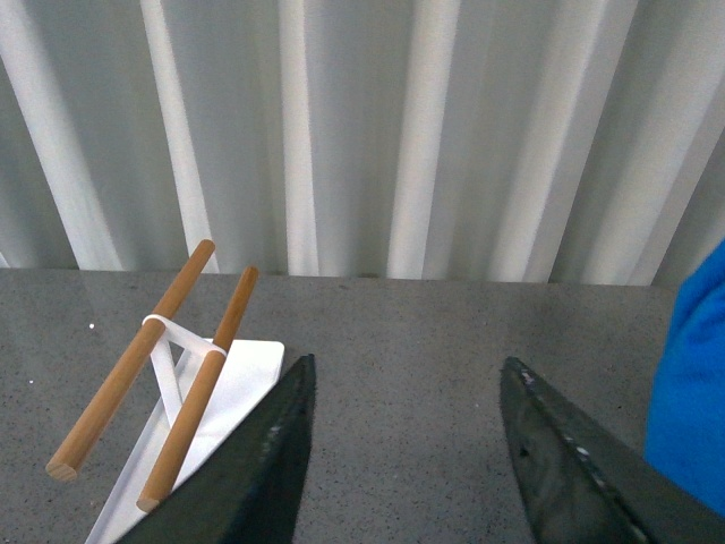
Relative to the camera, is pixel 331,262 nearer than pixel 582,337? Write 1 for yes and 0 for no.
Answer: 0
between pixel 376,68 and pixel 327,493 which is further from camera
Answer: Pixel 376,68
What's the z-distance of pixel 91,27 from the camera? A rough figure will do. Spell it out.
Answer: Fifty centimetres
